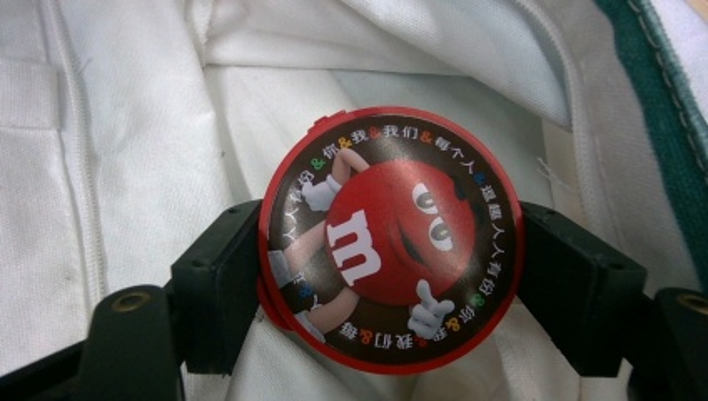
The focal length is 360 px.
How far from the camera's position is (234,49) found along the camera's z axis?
0.538 ft

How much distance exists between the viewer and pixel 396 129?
0.089m

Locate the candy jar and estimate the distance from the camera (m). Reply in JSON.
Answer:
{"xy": [389, 239], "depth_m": 0.083}

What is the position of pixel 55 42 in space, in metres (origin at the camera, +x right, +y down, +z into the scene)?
(-0.113, -0.060, 0.137)

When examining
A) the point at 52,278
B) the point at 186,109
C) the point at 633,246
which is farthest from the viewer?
the point at 186,109

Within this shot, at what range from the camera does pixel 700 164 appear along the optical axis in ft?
0.222

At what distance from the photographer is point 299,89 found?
0.554ft

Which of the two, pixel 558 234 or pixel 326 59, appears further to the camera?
pixel 326 59

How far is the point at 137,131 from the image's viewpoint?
0.477ft

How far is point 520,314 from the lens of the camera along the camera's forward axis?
0.109m

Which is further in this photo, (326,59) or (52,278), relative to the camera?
(326,59)

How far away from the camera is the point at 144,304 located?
0.061 meters

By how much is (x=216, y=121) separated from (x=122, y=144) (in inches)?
1.45

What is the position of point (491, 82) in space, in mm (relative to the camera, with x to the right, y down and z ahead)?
(45, -39, 119)

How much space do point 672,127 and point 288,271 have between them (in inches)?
3.29

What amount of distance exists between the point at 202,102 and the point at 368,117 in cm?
9.7

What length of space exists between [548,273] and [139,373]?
2.86 inches

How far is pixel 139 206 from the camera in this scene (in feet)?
0.446
